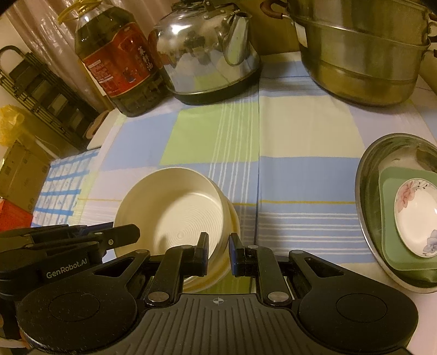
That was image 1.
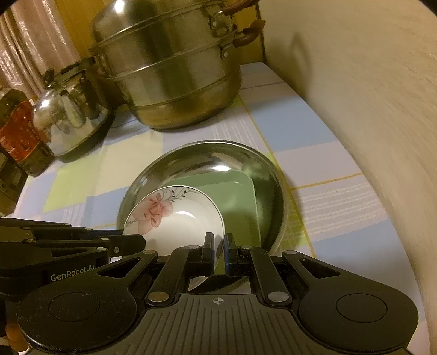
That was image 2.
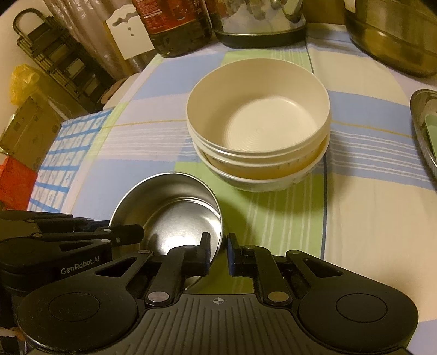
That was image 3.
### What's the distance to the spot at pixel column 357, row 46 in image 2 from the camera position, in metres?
~0.160 m.

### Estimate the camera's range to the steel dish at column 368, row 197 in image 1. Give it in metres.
~0.189 m.

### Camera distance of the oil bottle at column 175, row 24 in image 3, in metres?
~0.337 m.

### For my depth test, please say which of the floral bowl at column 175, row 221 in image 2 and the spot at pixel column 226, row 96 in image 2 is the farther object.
The spot at pixel column 226, row 96 in image 2.

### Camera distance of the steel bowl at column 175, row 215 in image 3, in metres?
~0.191 m.

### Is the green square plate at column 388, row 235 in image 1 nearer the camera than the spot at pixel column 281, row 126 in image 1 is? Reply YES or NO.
YES.

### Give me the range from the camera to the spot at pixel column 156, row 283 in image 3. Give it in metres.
~0.063 m.

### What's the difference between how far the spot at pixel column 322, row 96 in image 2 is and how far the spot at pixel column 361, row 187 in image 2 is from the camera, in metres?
~0.079 m.

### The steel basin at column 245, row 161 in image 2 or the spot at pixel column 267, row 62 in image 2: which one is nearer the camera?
The steel basin at column 245, row 161 in image 2.

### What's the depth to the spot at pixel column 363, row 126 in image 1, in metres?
~0.259 m.

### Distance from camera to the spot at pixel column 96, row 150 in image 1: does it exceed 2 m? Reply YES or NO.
NO.

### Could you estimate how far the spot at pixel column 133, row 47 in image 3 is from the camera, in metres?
~1.076 m.

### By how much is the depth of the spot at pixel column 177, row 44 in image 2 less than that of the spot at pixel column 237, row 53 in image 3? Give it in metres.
0.114 m.

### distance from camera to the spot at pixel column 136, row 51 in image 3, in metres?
~1.103 m.

